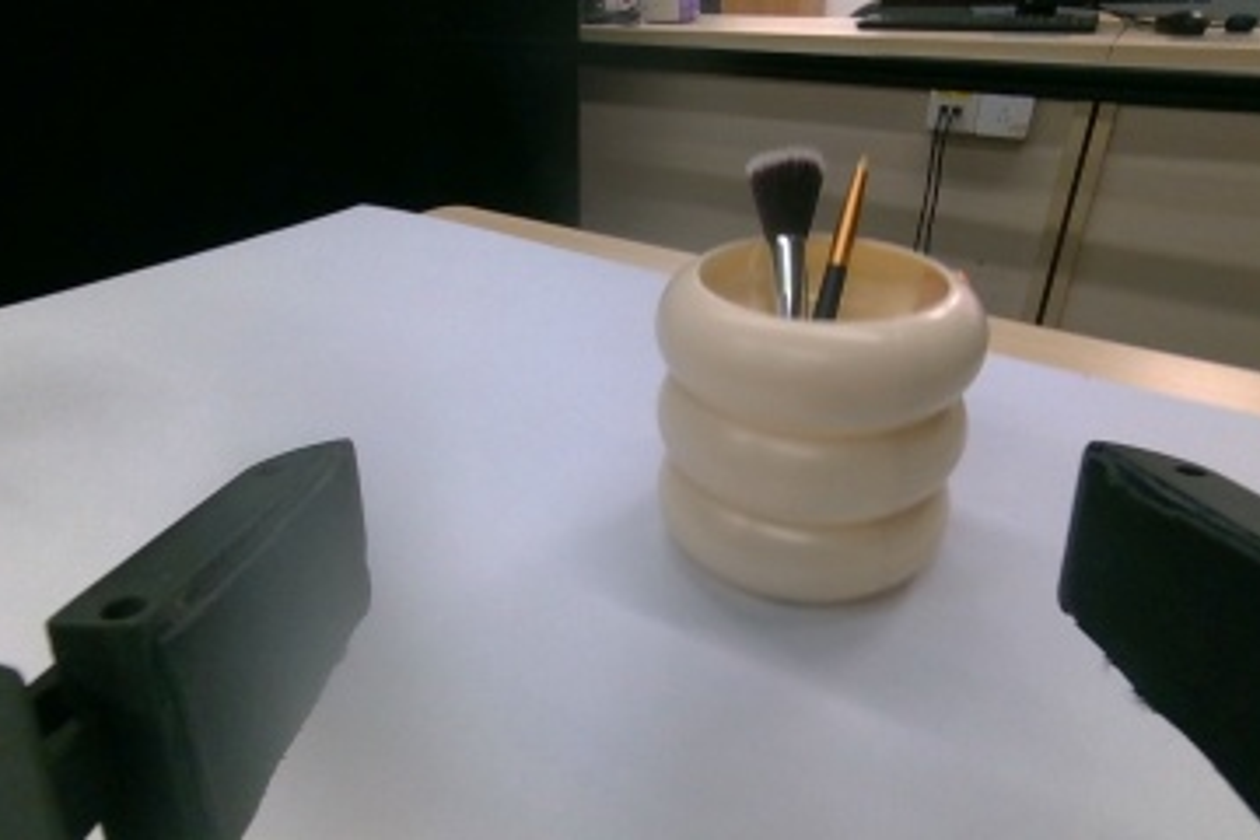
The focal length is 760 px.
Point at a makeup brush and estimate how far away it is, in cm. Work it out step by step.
Position in the image: (785, 211)
Edge pixels: (781, 153), (804, 291)
Apparent size = √((804 − 781)² + (291 − 153)²) = 140 px
True size ≈ 4.8 cm
Depth = focal length × true size ÷ apparent size = 760 × 4.8 ÷ 140 = 26.1 cm
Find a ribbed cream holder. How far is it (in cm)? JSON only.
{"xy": [820, 432], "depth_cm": 21.5}
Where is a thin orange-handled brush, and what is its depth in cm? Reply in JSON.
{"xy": [841, 232], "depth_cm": 26.5}
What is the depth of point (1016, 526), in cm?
28.5
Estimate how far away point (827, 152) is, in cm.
150.3
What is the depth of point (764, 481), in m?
0.225
